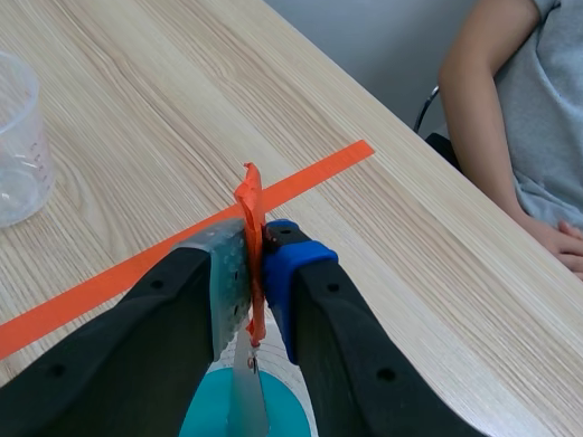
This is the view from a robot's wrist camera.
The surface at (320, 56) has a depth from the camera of 50.5 centimetres.
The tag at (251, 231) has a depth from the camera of 12.2 centimetres.
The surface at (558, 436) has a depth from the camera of 30.4 centimetres.
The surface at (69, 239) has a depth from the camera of 30.6 centimetres.
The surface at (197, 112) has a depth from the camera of 40.6 centimetres.
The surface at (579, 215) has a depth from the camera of 59.3 centimetres.
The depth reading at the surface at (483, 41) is 65.7 centimetres.
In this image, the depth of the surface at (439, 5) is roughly 81.8 centimetres.
